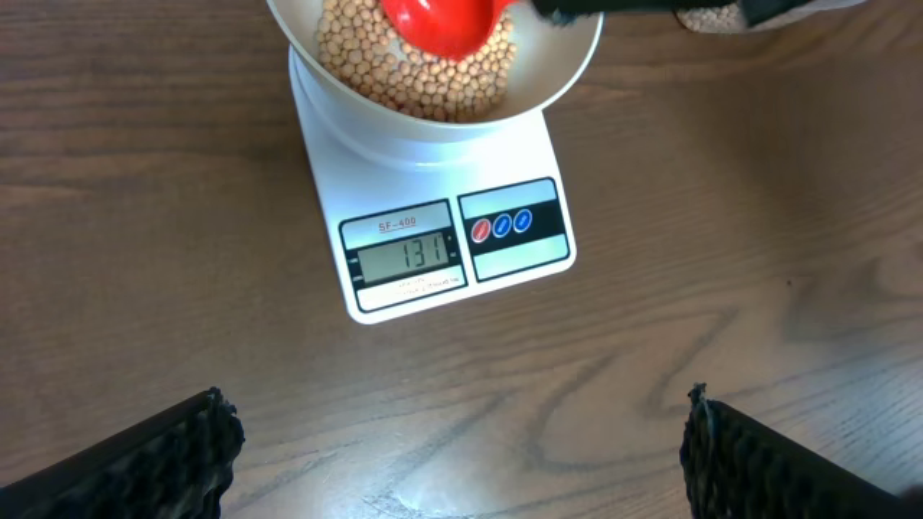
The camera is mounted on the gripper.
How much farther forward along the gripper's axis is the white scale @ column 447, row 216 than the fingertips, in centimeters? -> 19.8cm
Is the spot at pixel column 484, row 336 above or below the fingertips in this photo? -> Above
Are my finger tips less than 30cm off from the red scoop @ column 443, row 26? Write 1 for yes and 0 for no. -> 1
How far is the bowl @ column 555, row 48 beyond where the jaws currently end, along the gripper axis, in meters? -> 0.206m
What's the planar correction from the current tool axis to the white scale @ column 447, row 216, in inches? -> 0.4in to the left and 1.2in down
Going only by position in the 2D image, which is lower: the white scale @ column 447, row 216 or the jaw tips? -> The jaw tips
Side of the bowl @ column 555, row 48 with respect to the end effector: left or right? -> Right
